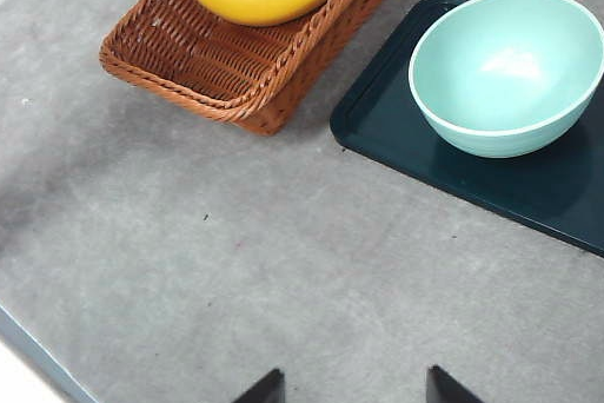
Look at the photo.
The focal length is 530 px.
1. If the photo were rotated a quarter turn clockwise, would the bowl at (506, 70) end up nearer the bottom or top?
bottom
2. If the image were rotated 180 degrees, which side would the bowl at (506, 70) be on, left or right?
left
